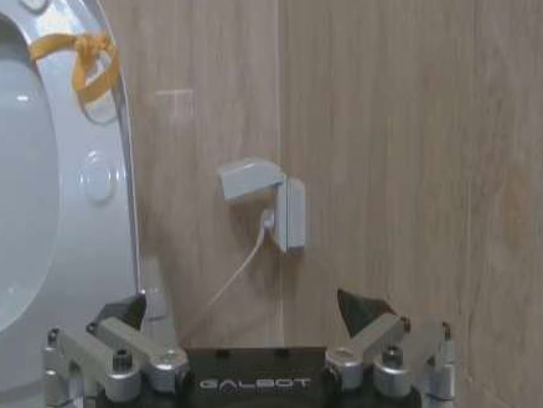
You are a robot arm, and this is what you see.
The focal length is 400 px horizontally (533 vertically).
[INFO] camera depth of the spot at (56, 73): 18.1 inches.
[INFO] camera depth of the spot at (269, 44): 31.2 inches.
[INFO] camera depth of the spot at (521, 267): 12.5 inches.
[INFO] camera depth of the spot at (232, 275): 30.7 inches.
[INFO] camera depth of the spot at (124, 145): 18.1 inches.
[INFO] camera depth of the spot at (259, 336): 31.2 inches.
